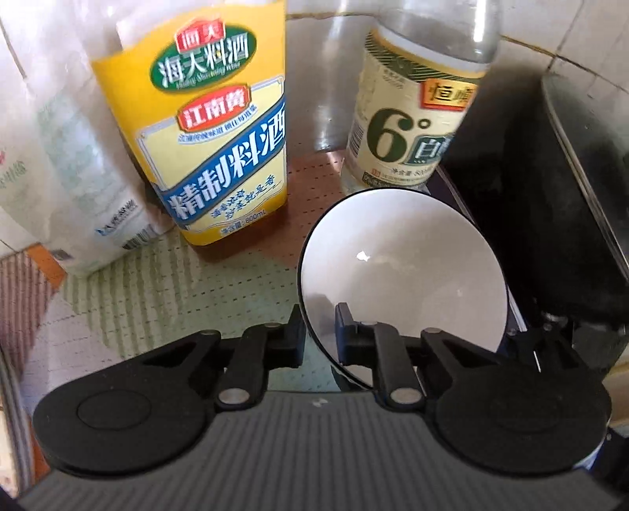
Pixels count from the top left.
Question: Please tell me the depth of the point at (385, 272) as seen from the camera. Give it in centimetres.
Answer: 18

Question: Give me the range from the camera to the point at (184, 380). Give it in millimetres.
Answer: 62

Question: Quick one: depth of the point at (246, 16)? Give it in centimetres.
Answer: 8

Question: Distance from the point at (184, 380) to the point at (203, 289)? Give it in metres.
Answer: 0.14

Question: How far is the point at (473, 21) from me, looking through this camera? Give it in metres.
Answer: 0.09

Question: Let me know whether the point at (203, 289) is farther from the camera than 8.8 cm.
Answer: Yes

